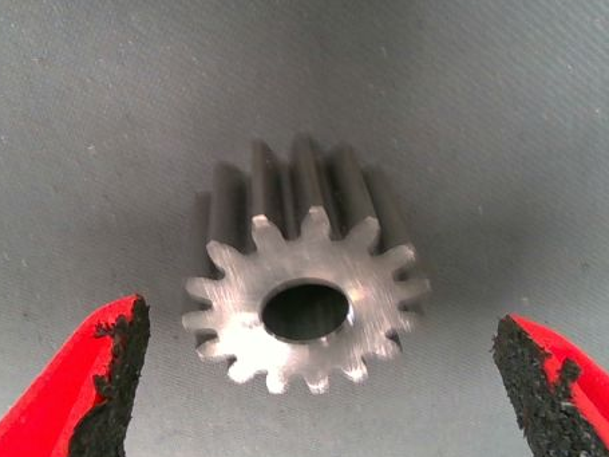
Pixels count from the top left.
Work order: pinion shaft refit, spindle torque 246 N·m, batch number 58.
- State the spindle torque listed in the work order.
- 246 N·m
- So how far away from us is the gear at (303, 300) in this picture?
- Approx. 8.8 centimetres
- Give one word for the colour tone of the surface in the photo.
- Grey
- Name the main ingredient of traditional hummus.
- Chickpeas
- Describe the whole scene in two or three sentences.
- A metal gear with a round hole through its centre stands on a plain grey, finely textured surface, seen from above. Its toothed end face is bright, while its long sides look darker and blurry. Two red gripper fingertips with rough, dark inner pads reach in from the lower left and lower right corners.
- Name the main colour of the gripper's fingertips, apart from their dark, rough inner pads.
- Bright red
